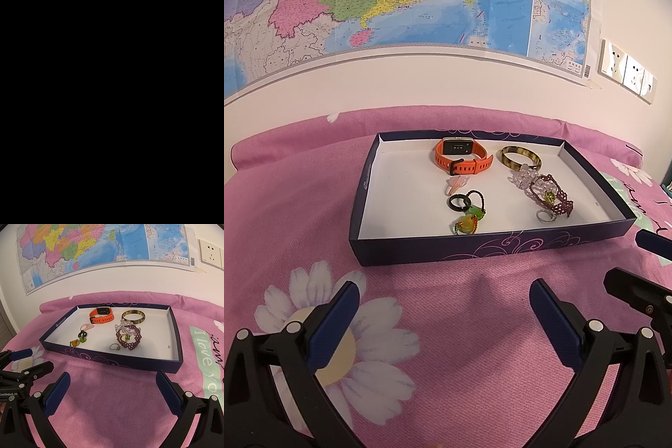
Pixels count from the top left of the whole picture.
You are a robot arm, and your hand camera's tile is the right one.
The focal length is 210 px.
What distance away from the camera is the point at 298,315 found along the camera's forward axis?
0.115 m

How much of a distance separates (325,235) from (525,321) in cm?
17.9

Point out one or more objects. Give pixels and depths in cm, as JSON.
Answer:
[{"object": "pink sheet", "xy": [449, 327], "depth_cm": 12.8}, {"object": "box", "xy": [476, 250], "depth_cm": 15.8}]

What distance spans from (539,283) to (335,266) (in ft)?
0.478

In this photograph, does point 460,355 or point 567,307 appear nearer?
point 567,307

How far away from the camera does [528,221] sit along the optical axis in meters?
0.200

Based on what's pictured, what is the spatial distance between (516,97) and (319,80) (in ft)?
1.142

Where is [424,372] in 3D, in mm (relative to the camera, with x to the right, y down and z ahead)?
(-14, 90, 105)

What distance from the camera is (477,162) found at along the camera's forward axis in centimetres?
23.4

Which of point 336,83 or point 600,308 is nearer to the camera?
point 600,308

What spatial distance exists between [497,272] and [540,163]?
0.607ft

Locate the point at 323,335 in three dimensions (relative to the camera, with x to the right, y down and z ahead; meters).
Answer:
(-0.049, 0.044, 0.065)

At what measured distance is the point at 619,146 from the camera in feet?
1.260

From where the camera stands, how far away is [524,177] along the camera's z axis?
239 millimetres

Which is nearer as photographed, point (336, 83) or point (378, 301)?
point (378, 301)

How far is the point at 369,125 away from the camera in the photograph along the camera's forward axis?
0.306 metres

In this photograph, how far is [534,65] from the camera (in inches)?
10.87

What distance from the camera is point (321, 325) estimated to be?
0.214 feet
